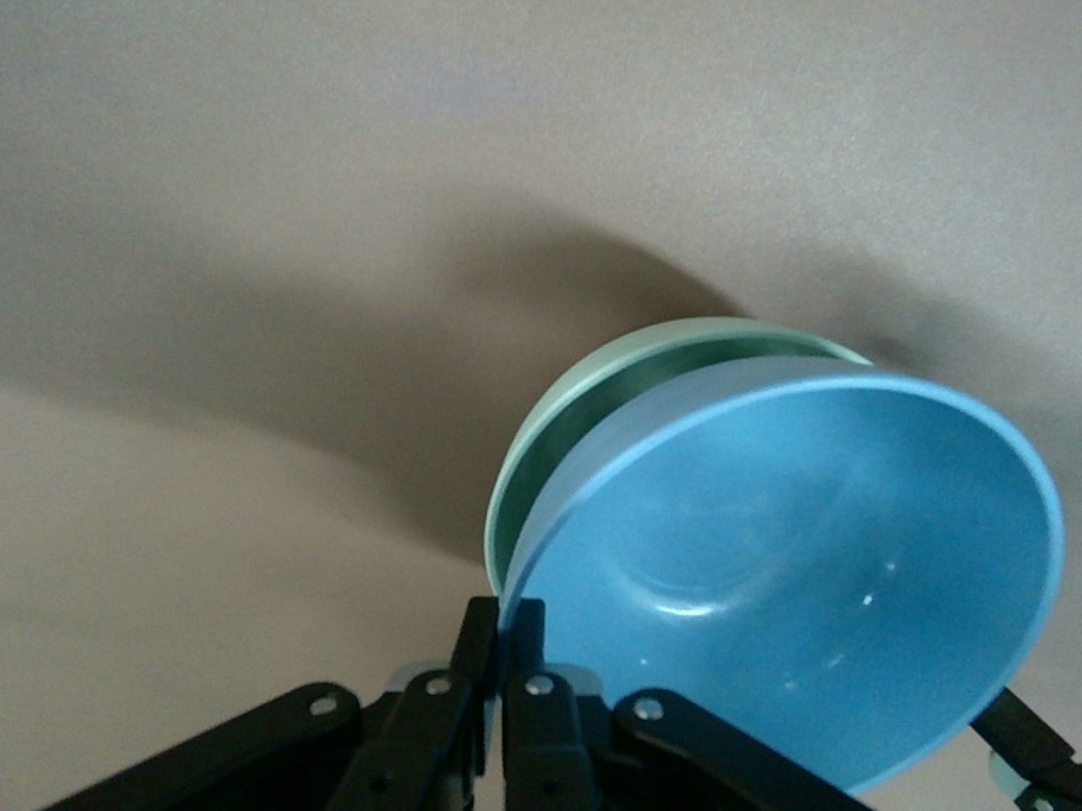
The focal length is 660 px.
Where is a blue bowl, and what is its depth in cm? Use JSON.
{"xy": [805, 544], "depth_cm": 19.6}
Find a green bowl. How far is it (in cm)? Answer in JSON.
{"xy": [648, 355], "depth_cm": 18.3}
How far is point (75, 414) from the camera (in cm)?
21.8
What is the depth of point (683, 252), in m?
0.21
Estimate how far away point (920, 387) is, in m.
0.13
